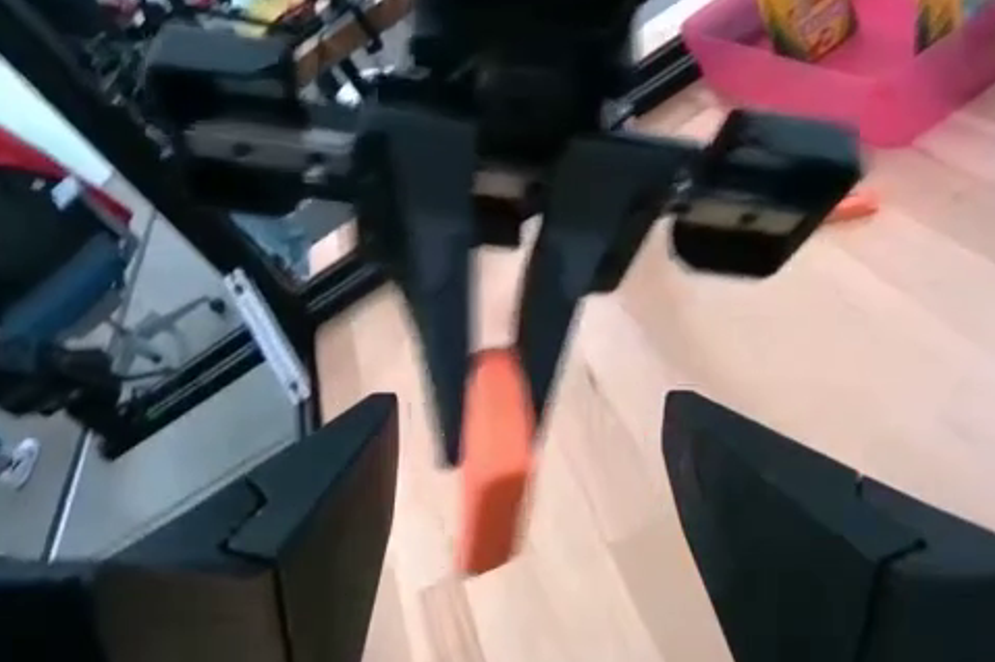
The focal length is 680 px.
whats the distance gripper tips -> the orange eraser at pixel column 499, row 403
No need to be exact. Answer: 1 in
